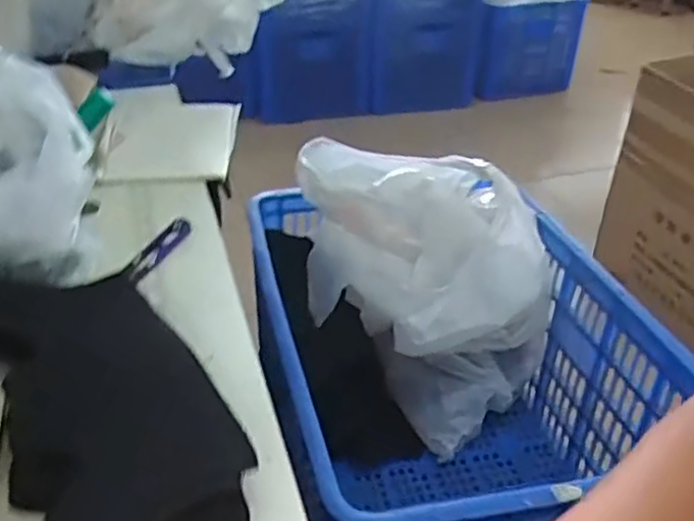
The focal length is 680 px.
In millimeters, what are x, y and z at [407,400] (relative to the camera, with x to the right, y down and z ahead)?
(83, 194, 961)

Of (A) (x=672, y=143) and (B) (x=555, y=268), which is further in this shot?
(A) (x=672, y=143)

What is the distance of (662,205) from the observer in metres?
1.60

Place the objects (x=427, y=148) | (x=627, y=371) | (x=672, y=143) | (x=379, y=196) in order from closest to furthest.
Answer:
(x=627, y=371) < (x=379, y=196) < (x=672, y=143) < (x=427, y=148)

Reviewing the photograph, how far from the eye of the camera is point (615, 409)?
2.753ft

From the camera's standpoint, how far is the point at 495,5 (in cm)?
253.9

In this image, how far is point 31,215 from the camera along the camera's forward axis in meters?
0.44

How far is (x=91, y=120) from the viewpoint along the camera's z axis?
617mm

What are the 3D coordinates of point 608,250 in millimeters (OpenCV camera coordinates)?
(684, -27, 1834)

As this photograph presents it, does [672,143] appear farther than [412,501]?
Yes

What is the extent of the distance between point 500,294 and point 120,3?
631 millimetres

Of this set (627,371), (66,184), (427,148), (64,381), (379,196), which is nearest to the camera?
(64,381)

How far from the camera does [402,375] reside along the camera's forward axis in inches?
37.79

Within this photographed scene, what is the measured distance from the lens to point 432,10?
238.7 centimetres

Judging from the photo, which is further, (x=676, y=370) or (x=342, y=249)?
(x=342, y=249)

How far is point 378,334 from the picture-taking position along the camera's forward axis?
941 mm

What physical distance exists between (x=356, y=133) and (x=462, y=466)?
5.040 feet

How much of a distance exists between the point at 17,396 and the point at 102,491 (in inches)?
3.42

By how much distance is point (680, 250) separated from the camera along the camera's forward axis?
1593mm

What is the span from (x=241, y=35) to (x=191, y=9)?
0.271ft

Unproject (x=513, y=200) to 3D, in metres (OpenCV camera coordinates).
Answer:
(0.218, -0.079, 0.912)

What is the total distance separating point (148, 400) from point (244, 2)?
0.74 m

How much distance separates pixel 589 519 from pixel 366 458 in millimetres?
684
